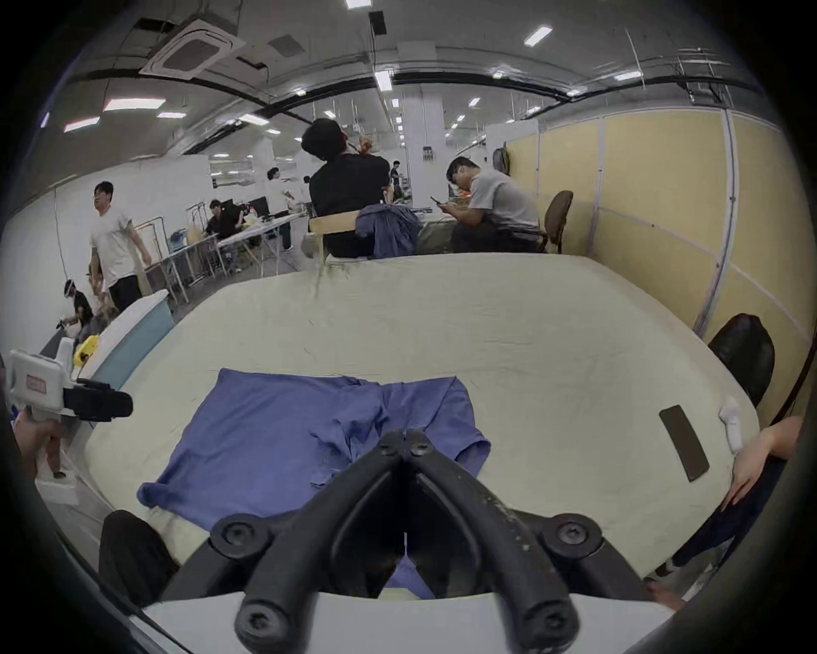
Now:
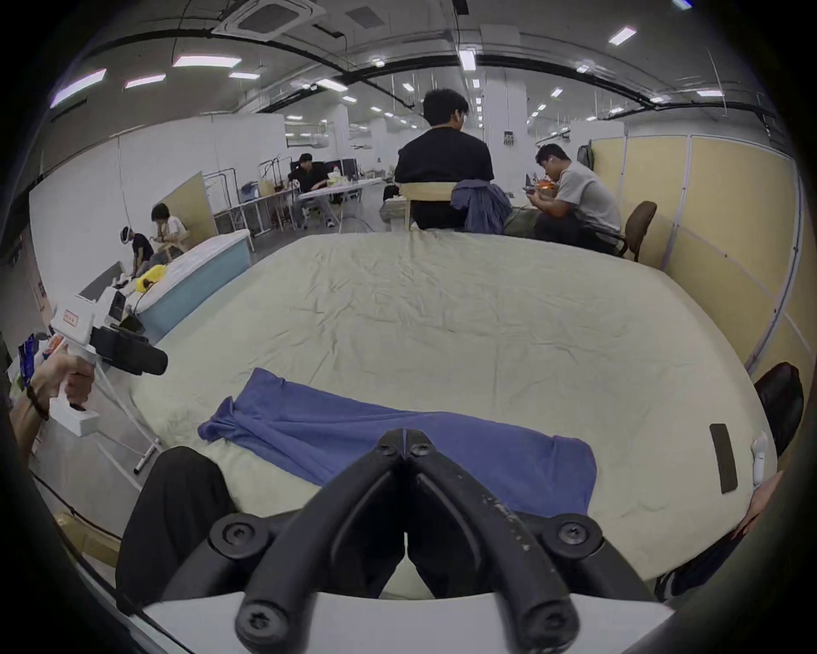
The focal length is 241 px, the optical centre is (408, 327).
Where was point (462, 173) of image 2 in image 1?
[368, 198]
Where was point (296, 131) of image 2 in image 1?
[223, 169]
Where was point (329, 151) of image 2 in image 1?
[256, 188]
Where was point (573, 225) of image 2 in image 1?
[490, 230]
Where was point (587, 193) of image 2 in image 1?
[498, 195]
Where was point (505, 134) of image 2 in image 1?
[424, 150]
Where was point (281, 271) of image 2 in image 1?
[198, 329]
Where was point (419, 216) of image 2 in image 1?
[333, 247]
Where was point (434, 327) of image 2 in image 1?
[326, 373]
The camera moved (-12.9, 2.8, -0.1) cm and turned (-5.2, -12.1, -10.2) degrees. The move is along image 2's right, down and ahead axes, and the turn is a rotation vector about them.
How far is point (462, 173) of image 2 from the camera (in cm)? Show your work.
Same point in image 1: (368, 198)
Lens distortion: too large to triangulate
Estimated depth ~ 96.8 cm
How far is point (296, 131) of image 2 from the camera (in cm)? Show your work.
Same point in image 1: (223, 169)
Lens distortion: too large to triangulate
Estimated depth ~ 466.5 cm
